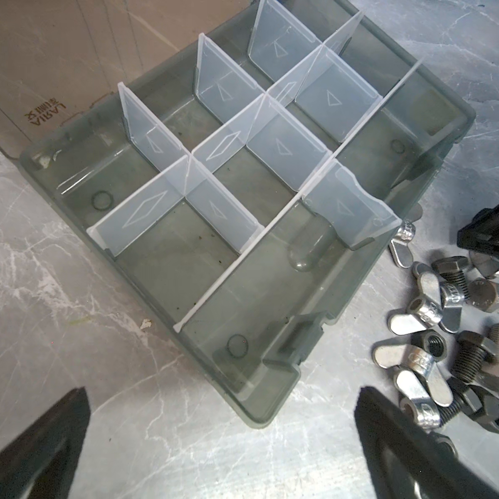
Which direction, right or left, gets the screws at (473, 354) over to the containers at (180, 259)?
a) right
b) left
b

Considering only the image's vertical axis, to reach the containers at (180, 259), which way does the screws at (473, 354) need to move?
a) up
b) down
a

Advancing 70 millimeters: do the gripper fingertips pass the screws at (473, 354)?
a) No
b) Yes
a

